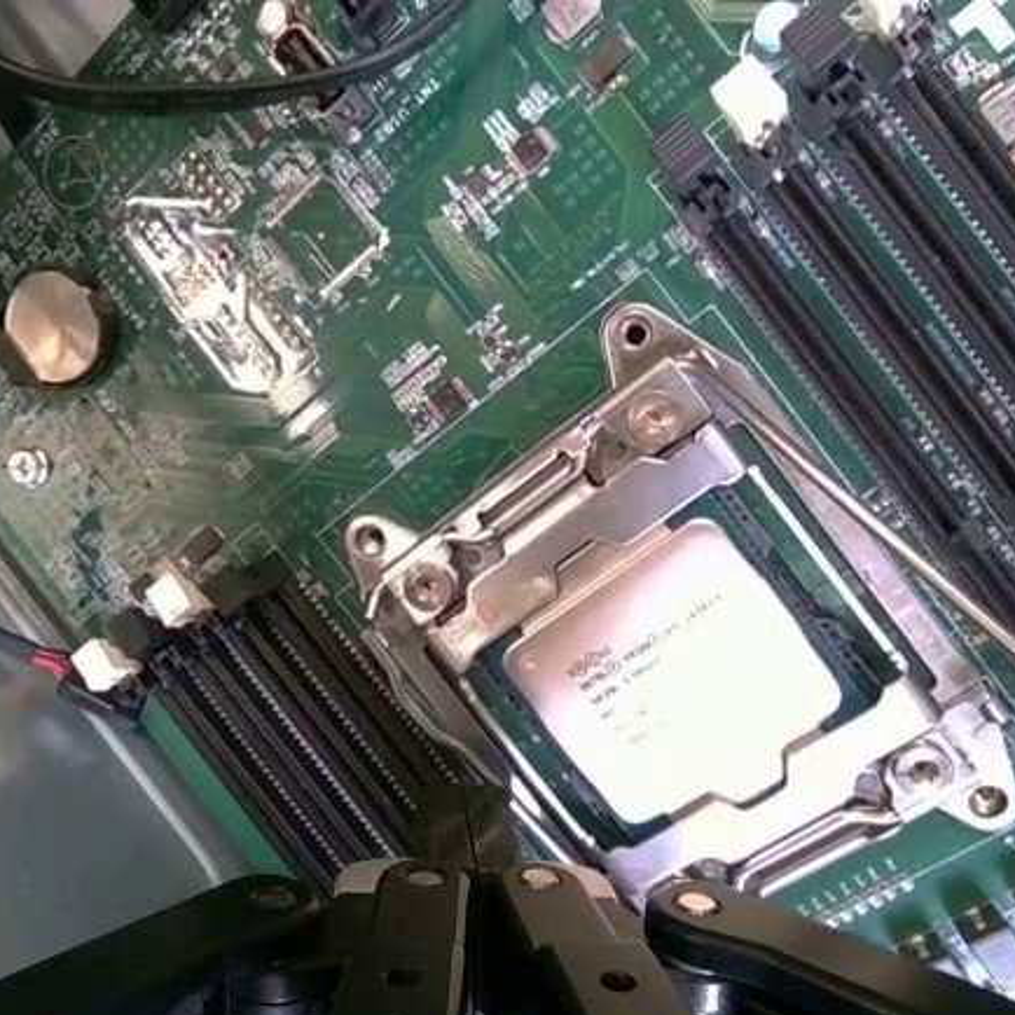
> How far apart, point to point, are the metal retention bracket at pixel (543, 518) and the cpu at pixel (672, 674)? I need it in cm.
3.3 cm
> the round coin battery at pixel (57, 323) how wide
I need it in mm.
23 mm
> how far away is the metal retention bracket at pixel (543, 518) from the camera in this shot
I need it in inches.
6.0 in
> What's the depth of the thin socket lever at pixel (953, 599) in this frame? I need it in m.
0.141 m
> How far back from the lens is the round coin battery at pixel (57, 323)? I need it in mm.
168 mm
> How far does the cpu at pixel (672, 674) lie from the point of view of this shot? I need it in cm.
15.0 cm
